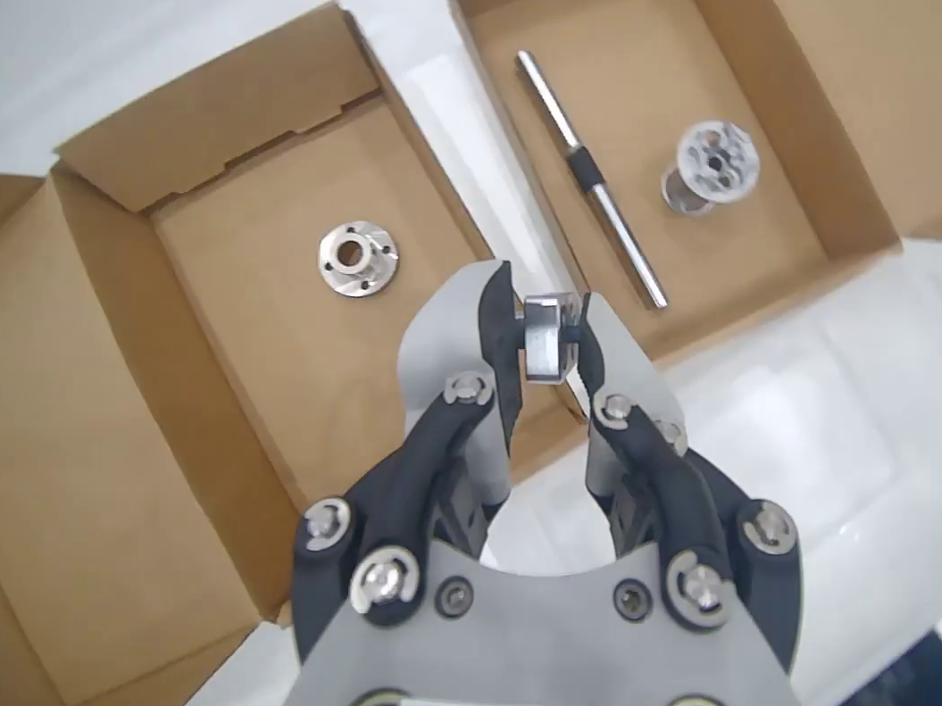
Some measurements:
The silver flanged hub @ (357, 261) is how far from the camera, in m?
around 0.313 m
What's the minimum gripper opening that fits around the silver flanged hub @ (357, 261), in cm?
around 5.5 cm
